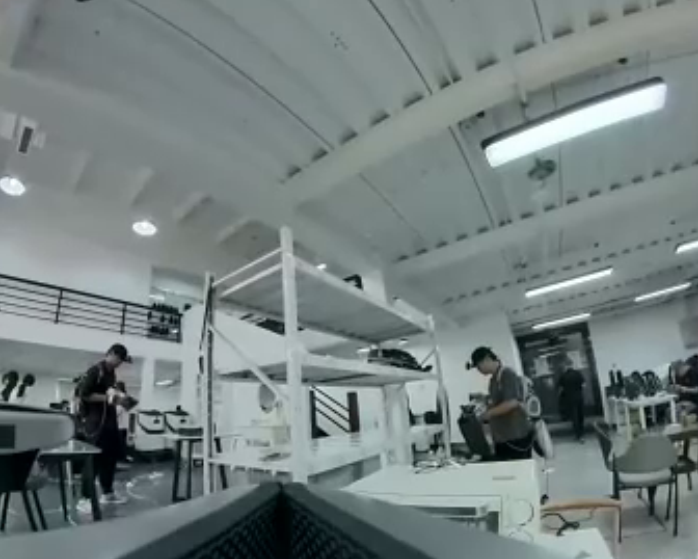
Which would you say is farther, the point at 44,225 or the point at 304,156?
the point at 44,225

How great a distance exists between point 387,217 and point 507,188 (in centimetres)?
113.3

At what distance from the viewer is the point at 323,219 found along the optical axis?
2.794 m

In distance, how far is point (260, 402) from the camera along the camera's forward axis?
5.136 metres

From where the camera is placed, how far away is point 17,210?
4200 mm

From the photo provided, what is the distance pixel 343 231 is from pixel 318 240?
343 millimetres

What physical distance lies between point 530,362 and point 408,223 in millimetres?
4399

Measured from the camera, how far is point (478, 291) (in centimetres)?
521.5

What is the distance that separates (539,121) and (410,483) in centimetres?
193.1

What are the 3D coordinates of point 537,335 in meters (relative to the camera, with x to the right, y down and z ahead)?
(3.692, 0.980, 5.779)

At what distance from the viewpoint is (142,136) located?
1.558m

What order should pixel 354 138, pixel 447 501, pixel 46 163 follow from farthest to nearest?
pixel 46 163
pixel 354 138
pixel 447 501

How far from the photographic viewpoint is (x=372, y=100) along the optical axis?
6.116ft

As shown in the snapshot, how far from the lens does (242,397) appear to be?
539.3cm

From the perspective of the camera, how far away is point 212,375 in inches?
55.54

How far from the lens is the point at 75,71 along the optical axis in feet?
3.817

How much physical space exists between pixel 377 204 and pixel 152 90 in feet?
6.434

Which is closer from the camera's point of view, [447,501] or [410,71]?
[447,501]

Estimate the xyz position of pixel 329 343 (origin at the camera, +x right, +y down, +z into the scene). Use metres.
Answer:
(-0.368, 1.245, 6.000)

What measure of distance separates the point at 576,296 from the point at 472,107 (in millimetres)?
5088

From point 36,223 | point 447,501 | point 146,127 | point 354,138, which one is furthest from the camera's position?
point 36,223

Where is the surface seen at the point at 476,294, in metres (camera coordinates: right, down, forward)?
(2.156, 0.207, 5.258)

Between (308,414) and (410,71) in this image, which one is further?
(308,414)
